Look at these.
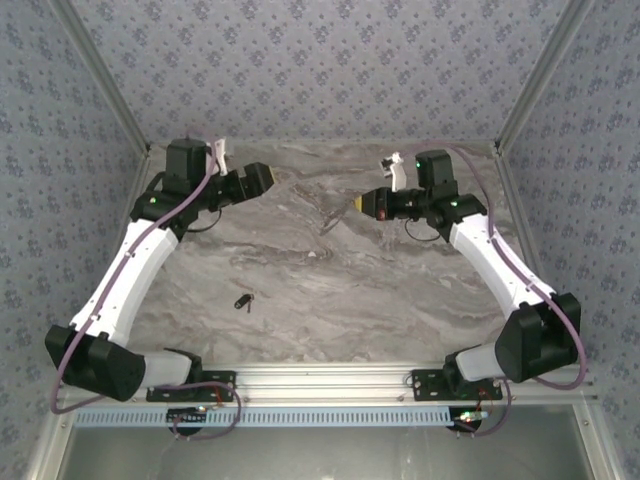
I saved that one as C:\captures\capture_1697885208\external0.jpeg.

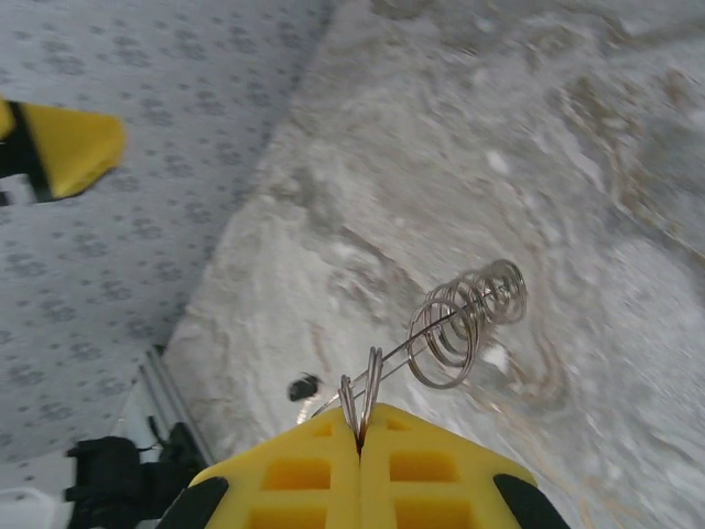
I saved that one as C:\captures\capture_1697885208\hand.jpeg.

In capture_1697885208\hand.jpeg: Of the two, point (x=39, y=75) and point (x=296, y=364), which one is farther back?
point (x=39, y=75)
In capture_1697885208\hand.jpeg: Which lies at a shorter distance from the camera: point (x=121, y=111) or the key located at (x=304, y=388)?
the key located at (x=304, y=388)
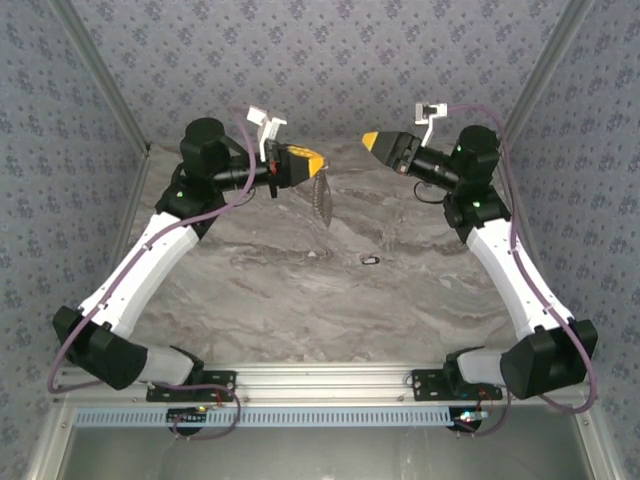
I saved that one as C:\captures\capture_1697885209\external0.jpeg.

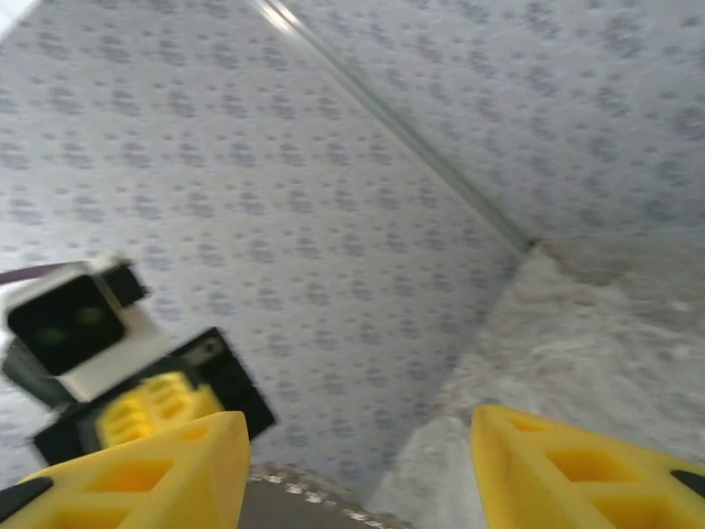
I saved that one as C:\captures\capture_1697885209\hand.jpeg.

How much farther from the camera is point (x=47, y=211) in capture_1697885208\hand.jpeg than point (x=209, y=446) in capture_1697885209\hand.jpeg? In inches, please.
21.6 inches
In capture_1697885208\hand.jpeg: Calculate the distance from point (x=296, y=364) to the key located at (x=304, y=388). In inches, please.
1.4 inches
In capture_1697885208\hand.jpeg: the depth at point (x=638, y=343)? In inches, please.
10.8 inches
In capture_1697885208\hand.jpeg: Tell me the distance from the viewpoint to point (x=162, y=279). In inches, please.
29.8 inches
